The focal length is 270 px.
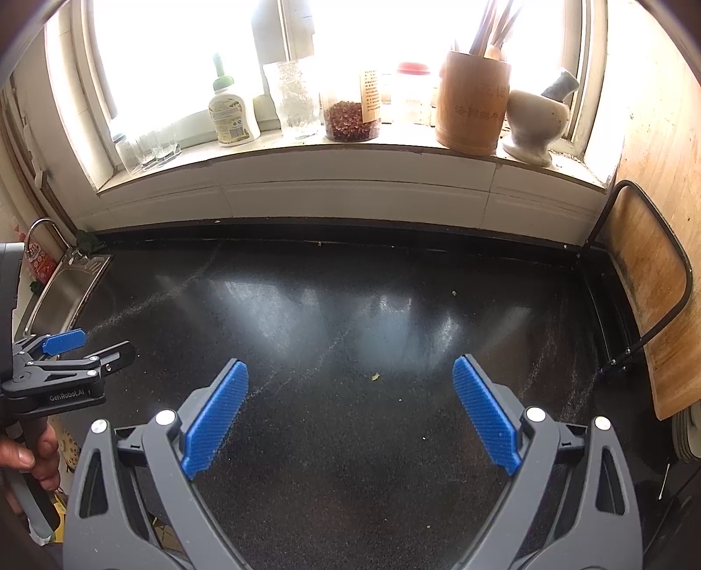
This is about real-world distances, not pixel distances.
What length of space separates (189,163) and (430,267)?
1.479ft

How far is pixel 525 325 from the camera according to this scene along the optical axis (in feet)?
1.094

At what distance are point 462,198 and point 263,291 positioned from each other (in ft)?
1.101

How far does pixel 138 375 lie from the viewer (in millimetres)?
321

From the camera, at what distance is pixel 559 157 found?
0.317 meters

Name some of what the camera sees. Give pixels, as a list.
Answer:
- black wire rack (688, 269)
- white tiled window ledge (351, 189)

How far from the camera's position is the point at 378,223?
422 millimetres

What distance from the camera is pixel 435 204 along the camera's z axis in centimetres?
38.1

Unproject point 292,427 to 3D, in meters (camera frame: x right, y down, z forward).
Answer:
(-0.071, 0.164, 0.280)

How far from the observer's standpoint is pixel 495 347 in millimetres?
319

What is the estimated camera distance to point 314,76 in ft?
0.953

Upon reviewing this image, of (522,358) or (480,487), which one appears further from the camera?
(522,358)

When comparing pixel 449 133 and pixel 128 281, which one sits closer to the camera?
pixel 449 133

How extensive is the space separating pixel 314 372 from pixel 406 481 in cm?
17.4

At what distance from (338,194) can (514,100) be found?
30.0 centimetres

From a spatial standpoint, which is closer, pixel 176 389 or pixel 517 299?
pixel 176 389

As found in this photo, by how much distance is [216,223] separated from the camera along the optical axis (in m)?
0.469

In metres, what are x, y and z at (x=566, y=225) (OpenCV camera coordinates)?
(0.366, -0.107, 0.344)
